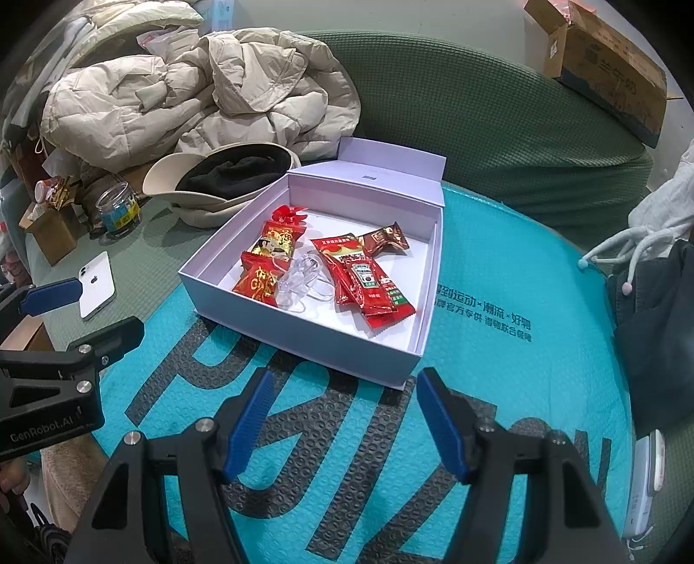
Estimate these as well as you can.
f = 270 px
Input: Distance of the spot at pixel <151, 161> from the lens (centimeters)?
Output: Looking through the camera, the spot at pixel <151, 161> is about 40.1 centimeters away.
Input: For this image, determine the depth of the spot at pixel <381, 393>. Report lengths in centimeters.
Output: The depth of the spot at pixel <381, 393> is 21.6 centimeters.
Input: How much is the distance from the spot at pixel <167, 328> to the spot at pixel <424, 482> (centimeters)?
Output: A straight line from the spot at pixel <167, 328> to the spot at pixel <424, 482> would be 28.5 centimeters long.
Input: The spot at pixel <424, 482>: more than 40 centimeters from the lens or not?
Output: no
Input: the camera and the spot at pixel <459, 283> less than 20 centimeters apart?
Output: no
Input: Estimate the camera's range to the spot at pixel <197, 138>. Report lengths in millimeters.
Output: The range from the camera to the spot at pixel <197, 138> is 392 millimeters.
